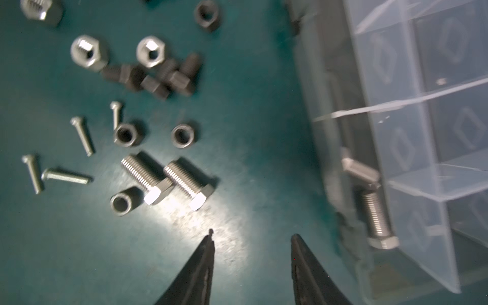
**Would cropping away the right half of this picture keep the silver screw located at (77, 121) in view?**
Yes

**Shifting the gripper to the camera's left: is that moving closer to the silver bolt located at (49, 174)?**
Yes

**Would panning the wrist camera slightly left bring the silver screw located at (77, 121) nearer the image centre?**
Yes

